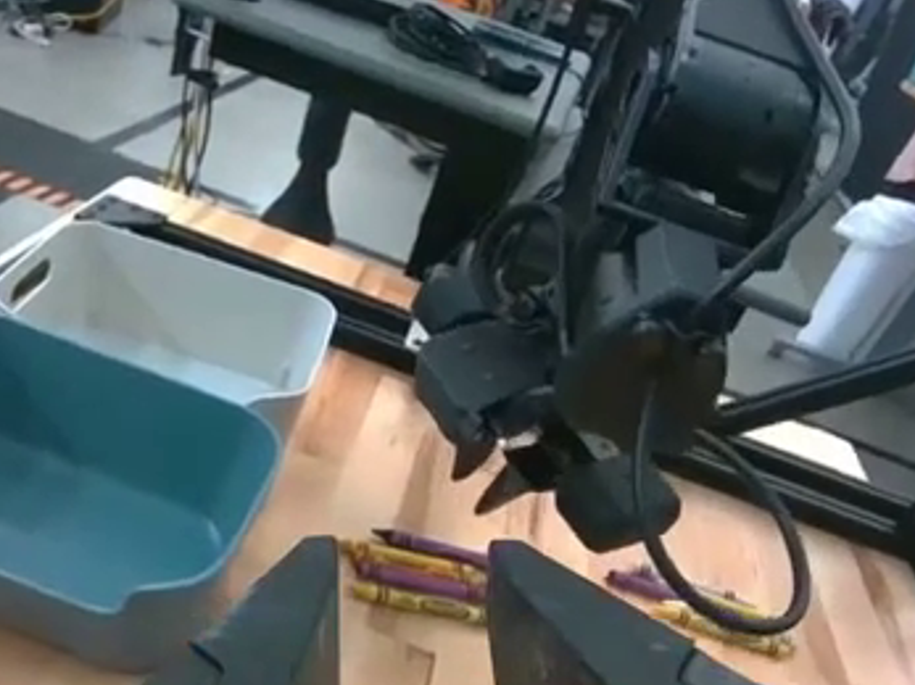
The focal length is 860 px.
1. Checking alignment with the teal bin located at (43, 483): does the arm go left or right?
With respect to the fingers, the teal bin located at (43, 483) is located on the left.
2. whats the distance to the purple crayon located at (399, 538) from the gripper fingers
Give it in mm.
The purple crayon located at (399, 538) lies roughly 424 mm from the fingertips.
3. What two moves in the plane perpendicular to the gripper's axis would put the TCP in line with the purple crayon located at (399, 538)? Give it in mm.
In the tool frame, pointing the fingers straight at the purple crayon located at (399, 538) calls for a shift of 25 mm to the right and 190 mm down.
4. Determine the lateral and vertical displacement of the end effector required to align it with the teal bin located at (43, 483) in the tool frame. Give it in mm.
The alignment correction needed for the teal bin located at (43, 483) in the gripper's own frame is 180 mm to the left and 140 mm down.
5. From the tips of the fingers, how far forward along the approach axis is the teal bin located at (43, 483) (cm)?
The along-axis distance from the fingertips to the teal bin located at (43, 483) works out to 34.7 cm.
